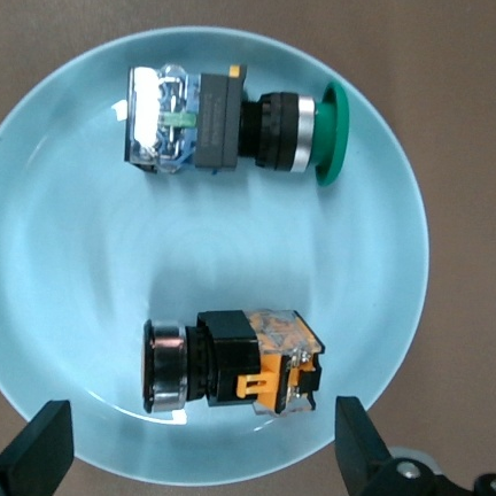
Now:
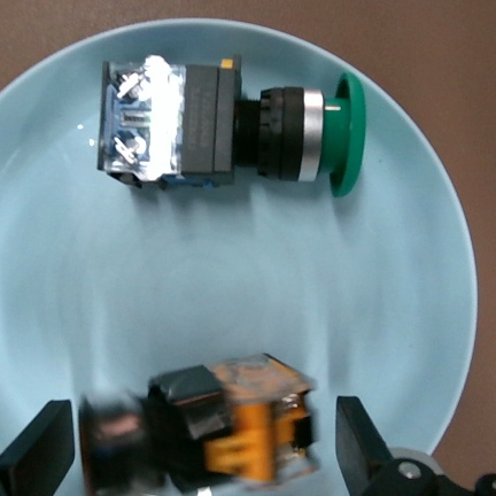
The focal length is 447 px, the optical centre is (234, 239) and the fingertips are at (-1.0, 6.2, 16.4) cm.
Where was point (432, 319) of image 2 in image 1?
[392, 285]
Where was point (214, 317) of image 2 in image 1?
[214, 278]
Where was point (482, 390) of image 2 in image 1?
[423, 338]
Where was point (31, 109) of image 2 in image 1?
[58, 101]
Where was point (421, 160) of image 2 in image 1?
[392, 156]
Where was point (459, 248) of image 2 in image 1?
[418, 230]
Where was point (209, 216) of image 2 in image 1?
[212, 196]
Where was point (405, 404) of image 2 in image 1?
[367, 350]
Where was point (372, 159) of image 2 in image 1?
[351, 151]
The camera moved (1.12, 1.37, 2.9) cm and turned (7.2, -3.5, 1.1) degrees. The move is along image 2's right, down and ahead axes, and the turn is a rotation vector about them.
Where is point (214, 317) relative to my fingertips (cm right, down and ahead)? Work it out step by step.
Match in image 1: (214, 278)
Lens distortion: small
Corrected for the turn = (214, 278) rotated by (-7.2, 3.5, -1.1) degrees = (243, 336)
Parallax in x = 243 − 214 = 29 px
Pixels from centre = 243 − 234 = 9 px
Depth = (focal length × move right − pixels from centre × move ahead) / parallax = (447 × 1.12 − 9 × 2.9) / 29 = (500.64 − 26.1) / 29 = 474.54 / 29 = 16.4 cm
Right of the camera = (x − centre x) × depth / focal length = (214 − 234) × 16.4 / 447 = -0.7 cm
Down from the camera = (y − centre y) × depth / focal length = (317 − 239) × 16.4 / 447 = 2.9 cm
Offset = (right, down, depth) − fingertips = (-0.7, 2.9, 16.4) − (-1.0, 6.2, 16.4) = (0.3, -3.3, 0.0) cm
Is that point where the fingertips would close? no
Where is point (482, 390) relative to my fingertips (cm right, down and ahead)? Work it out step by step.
Match in image 1: (423, 338)
Lens distortion: small, but there's too little parallax to triangulate reliably
Depth ≈ 16.7 cm
Right of the camera = (x − centre x) × depth / focal length = (482 − 234) × 16.7 / 447 = 9.3 cm
Down from the camera = (y − centre y) × depth / focal length = (390 − 239) × 16.7 / 447 = 5.6 cm
Offset = (right, down, depth) − fingertips = (9.3, 5.6, 16.7) − (-1.0, 6.2, 16.4) = (10.3, -0.6, 0.3) cm
Is that point where the fingertips would close? no
